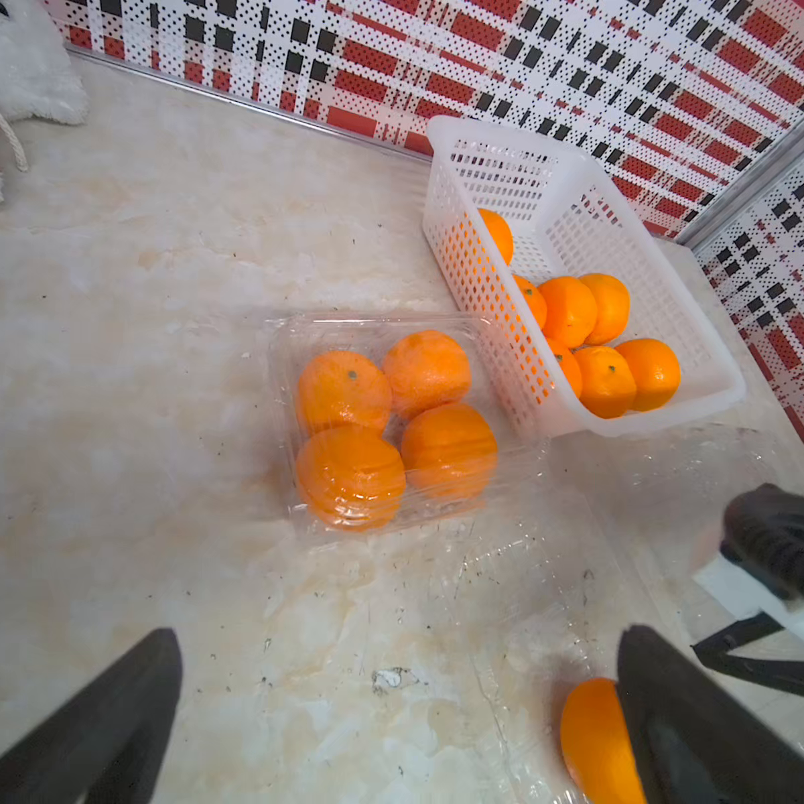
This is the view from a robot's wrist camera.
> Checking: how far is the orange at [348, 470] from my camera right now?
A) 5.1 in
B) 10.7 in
B) 10.7 in
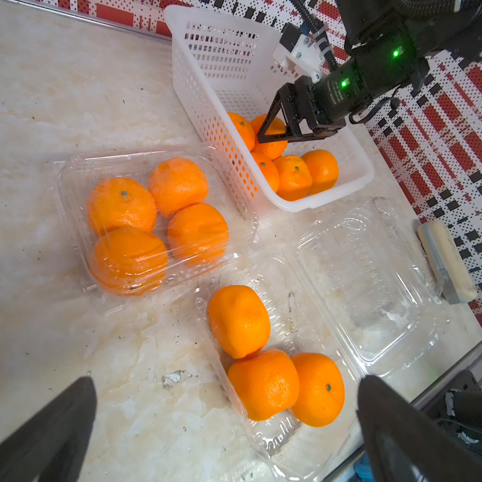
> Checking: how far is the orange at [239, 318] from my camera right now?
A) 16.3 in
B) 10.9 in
B) 10.9 in
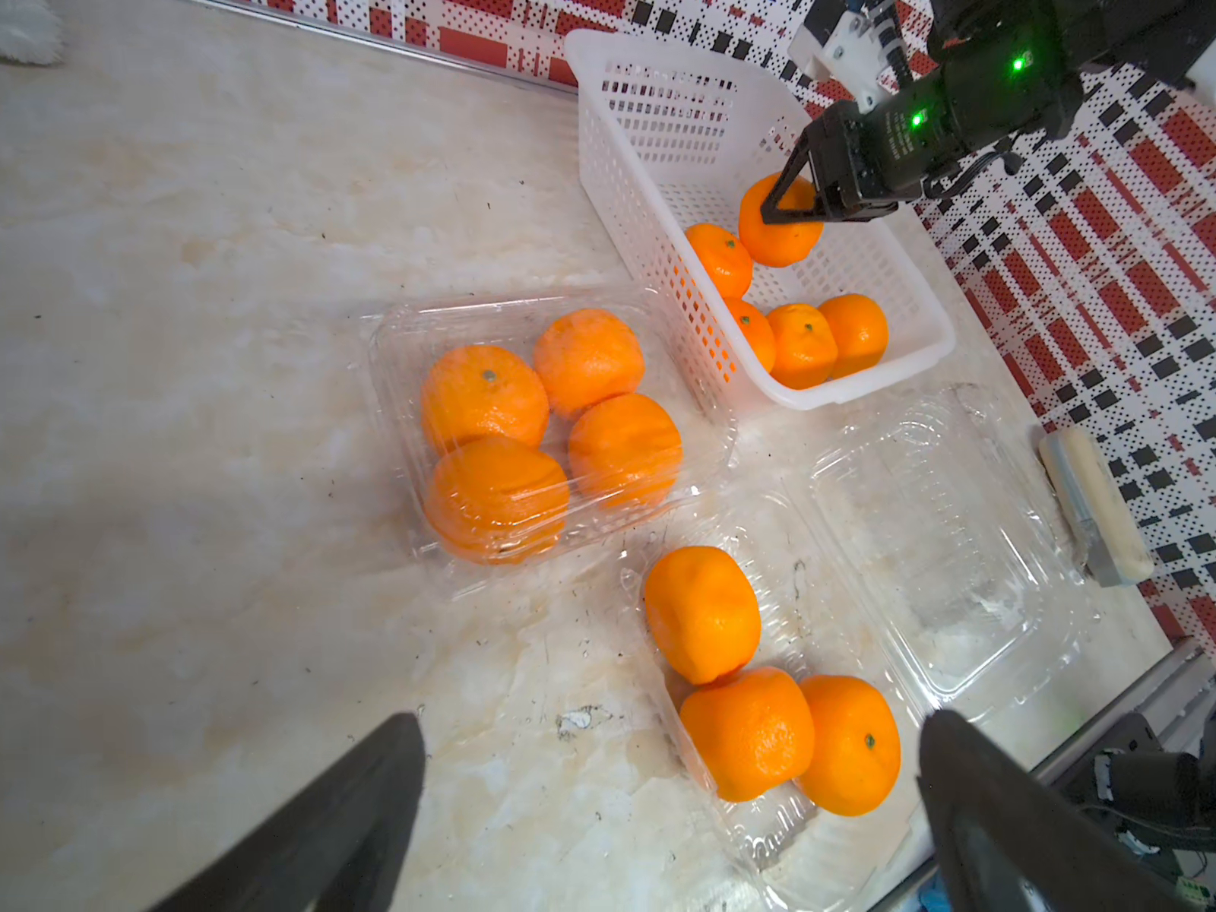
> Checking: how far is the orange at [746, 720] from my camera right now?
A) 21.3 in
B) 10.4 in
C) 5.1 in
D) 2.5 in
B) 10.4 in
